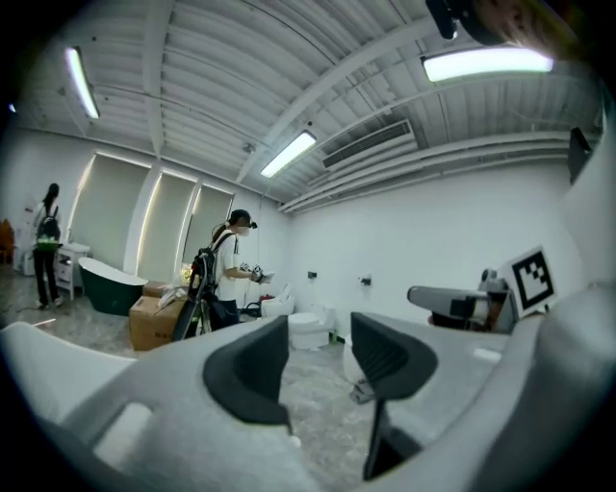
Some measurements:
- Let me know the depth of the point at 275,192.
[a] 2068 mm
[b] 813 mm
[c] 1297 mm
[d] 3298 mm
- [d]
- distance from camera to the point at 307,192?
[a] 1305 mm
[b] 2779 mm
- [b]
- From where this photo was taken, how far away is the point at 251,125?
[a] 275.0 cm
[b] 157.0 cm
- [b]
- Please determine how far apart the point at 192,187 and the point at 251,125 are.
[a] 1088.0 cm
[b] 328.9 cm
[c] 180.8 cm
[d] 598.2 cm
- [c]
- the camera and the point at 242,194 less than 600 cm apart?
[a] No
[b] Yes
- [b]
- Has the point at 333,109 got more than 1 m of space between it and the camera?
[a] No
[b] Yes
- [b]
